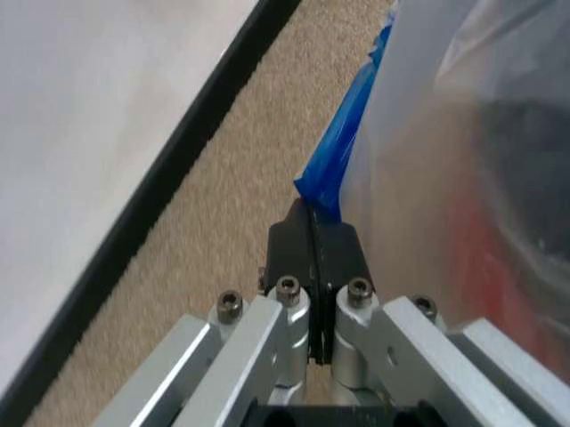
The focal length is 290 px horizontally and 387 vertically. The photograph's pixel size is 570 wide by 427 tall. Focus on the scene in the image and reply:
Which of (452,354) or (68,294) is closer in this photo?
(452,354)

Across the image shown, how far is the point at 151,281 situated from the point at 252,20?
28.3 cm

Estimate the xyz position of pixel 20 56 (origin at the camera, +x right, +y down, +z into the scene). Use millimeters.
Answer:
(-199, -93, 217)

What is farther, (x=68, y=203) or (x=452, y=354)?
(x=68, y=203)

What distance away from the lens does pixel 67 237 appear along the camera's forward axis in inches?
12.31

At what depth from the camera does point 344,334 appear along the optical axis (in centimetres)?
9.4

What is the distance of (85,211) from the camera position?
315 millimetres

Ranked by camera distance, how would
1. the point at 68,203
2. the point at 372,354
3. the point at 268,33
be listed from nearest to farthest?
the point at 372,354 → the point at 68,203 → the point at 268,33

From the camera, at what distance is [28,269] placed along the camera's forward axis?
0.981ft

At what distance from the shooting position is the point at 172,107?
33.5 centimetres

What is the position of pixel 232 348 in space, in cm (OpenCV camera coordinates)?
(-1.3, 2.4, 7.2)

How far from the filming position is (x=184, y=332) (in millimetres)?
79

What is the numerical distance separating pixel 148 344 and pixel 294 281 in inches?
13.07

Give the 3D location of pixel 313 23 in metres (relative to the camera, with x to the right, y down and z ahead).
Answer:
(0.042, -0.196, 0.384)

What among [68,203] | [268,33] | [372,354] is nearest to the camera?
[372,354]

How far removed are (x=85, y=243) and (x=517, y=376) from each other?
0.390 meters

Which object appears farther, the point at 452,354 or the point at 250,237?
the point at 250,237

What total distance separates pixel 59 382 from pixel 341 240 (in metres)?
0.454

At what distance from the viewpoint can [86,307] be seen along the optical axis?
37.4 centimetres

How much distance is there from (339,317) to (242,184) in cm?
28.8

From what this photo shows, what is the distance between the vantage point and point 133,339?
1.208 ft

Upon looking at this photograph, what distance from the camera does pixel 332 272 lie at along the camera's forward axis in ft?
0.341

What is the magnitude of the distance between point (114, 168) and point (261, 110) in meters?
0.182
